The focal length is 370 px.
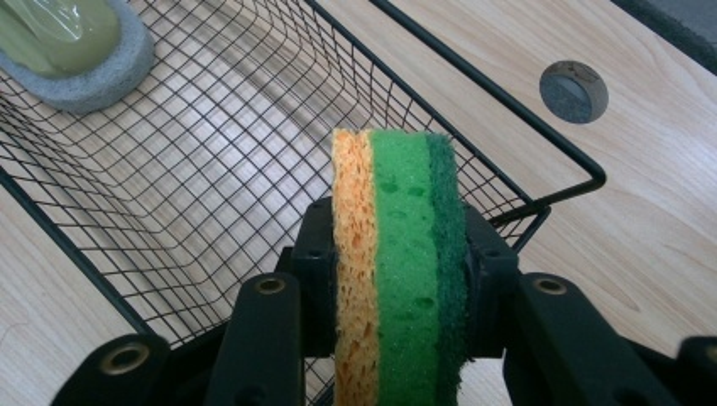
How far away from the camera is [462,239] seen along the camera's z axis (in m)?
0.080

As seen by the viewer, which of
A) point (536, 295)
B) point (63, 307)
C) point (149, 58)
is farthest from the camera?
point (149, 58)

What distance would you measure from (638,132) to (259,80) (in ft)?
0.849

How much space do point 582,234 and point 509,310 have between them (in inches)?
7.57

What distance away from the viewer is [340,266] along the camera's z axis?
7.8cm

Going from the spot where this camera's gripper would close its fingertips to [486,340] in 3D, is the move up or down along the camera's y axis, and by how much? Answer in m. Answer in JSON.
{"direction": "down", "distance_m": 0.023}

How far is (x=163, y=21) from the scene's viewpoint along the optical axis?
24.8 centimetres

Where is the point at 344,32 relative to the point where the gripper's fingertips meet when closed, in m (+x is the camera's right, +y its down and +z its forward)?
(-0.015, -0.083, 0.054)

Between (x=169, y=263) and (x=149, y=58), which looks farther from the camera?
(x=149, y=58)

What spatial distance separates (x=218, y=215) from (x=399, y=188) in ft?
0.549

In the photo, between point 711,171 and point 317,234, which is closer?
point 317,234

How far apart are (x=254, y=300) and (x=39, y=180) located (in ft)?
0.766

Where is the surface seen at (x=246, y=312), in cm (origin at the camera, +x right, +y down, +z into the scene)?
(-1.9, 1.9, 6.4)

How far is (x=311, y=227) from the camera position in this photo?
0.285 feet

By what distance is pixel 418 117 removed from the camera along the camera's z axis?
0.242 meters

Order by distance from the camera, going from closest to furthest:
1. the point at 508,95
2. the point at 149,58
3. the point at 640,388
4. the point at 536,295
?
the point at 640,388 → the point at 536,295 → the point at 508,95 → the point at 149,58

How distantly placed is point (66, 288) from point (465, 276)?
0.230m

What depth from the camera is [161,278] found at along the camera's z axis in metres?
0.211

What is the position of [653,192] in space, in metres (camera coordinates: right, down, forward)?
(0.195, -0.007, 0.240)

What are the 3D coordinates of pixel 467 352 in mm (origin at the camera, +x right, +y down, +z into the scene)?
(23, 32, 77)

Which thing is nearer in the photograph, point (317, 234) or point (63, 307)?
point (317, 234)

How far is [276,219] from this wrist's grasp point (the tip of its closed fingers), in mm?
123

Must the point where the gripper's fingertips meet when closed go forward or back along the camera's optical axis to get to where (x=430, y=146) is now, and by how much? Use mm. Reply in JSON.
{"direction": "back", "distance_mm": 28}

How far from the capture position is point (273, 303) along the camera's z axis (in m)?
0.066

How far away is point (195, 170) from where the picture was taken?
22.6 centimetres

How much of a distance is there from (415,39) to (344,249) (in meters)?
0.221

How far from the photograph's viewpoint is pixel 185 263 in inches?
8.37
